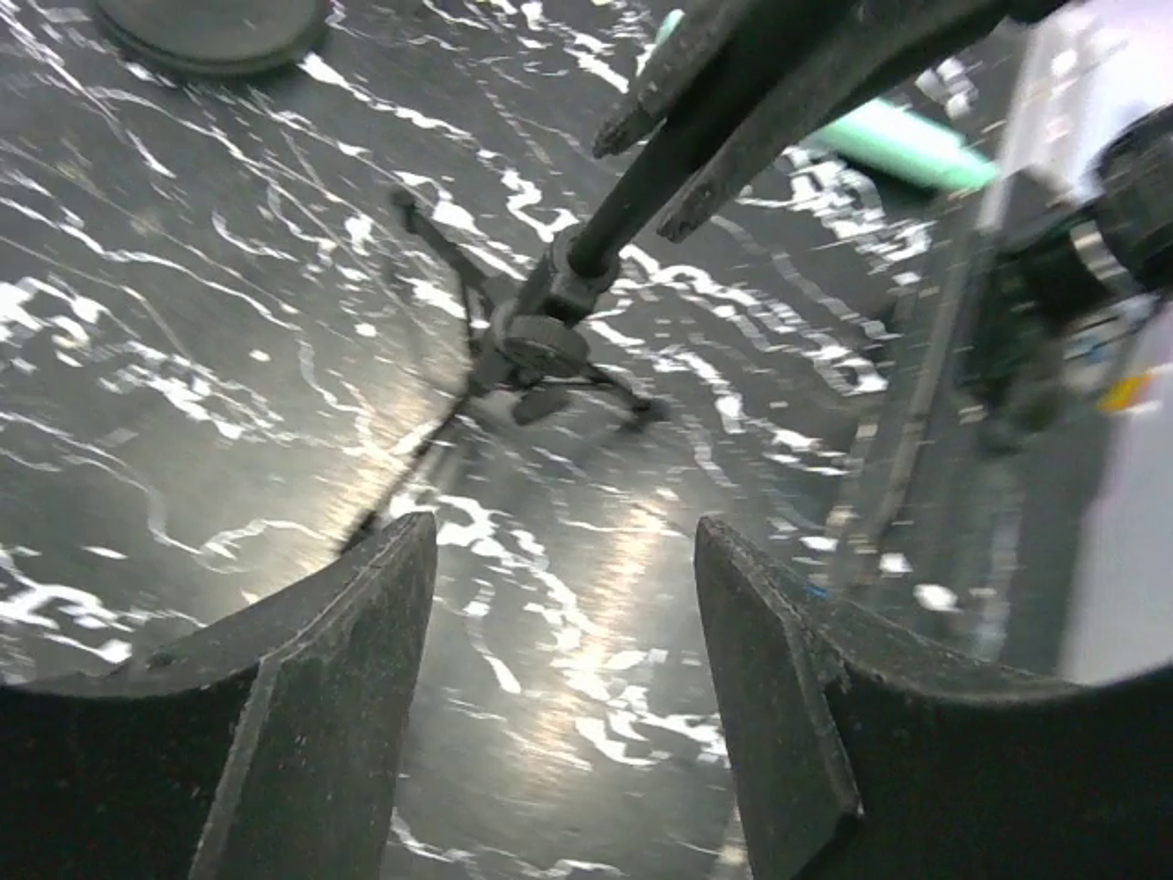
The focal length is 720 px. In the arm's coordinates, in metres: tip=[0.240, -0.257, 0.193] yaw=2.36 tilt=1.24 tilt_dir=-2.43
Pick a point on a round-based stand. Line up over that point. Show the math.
Round-based stand: at (193, 37)
Spot straight below the gripper: (468, 626)
Error right in the picture ≈ -0.154 m
Error up in the picture ≈ 0.270 m
Picture right, in the arm's axes = (cos(yaw), sin(yaw)) = (cos(2.36), sin(2.36)) = (-0.710, 0.704)
Picture up, in the arm's axes = (-sin(yaw), cos(yaw)) = (-0.704, -0.710)
Move = error right × picture right + error up × picture up = -0.154 × (-0.710, 0.704) + 0.270 × (-0.704, -0.710) = (-0.081, -0.300) m
Target = tip + move = (0.240, -0.257) + (-0.081, -0.300) = (0.159, -0.557) m
Distance to move = √((-0.081)² + (-0.300)²) = 0.311 m
Lined up before the move (within 0.02 m)? 0.311 ≥ 0.02, so no
